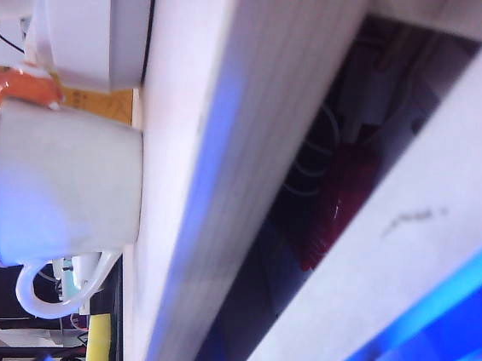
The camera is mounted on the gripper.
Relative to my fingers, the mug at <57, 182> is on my left.
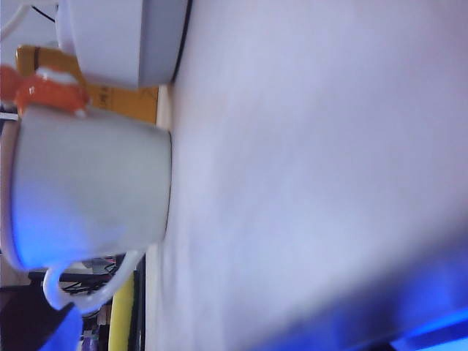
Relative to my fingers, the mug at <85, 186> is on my left.
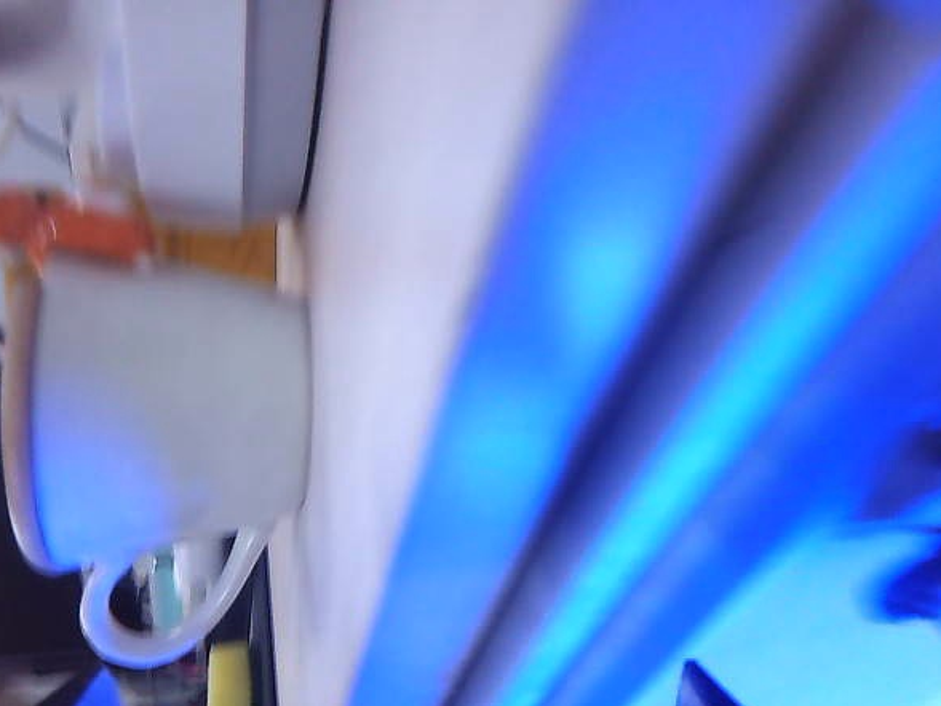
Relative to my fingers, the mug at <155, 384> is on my left.
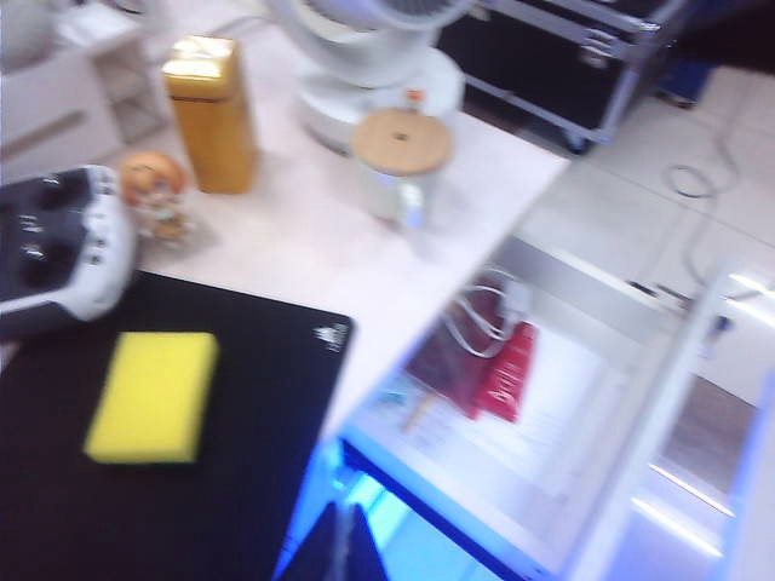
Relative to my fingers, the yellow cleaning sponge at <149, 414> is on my left.
